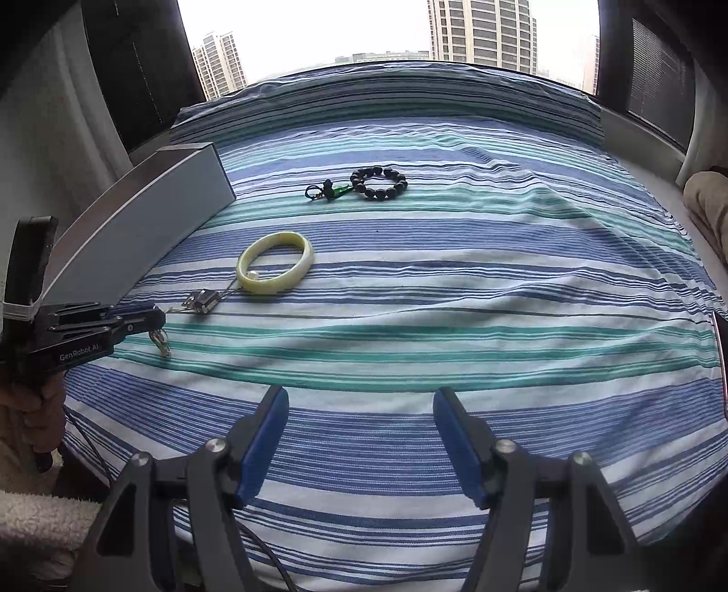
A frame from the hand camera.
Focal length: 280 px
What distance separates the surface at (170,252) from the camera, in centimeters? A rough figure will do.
32
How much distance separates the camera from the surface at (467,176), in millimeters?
318
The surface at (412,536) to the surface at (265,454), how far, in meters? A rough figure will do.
0.11
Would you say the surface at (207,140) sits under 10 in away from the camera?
No.
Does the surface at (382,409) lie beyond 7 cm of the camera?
Yes.
